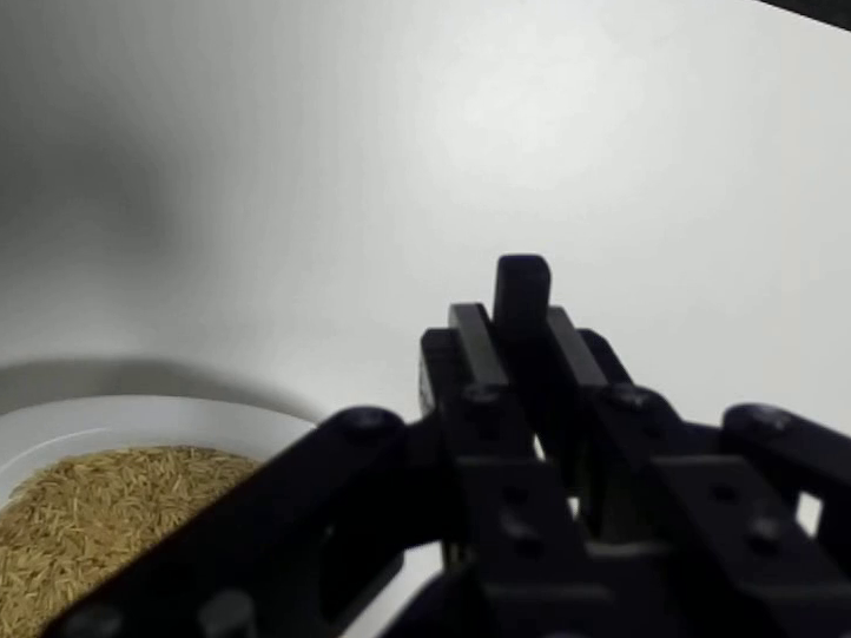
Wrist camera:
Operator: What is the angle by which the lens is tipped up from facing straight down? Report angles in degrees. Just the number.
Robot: 24
